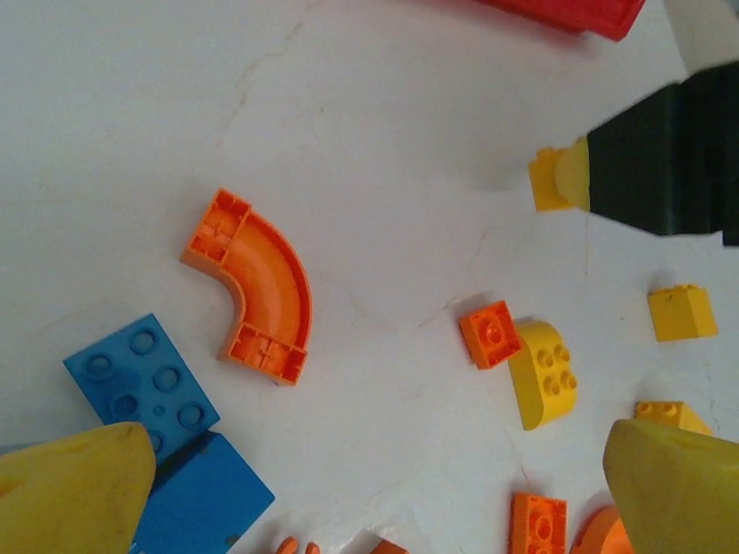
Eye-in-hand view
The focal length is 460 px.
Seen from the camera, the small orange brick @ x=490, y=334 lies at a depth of 267 mm.
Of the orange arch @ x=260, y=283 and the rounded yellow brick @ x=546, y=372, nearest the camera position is the orange arch.
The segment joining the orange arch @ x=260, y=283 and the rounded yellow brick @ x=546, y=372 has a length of 174 mm.
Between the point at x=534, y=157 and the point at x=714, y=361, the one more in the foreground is the point at x=534, y=157.
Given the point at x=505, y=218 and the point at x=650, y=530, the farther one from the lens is the point at x=505, y=218.
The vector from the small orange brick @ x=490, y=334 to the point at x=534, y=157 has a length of 152 mm.
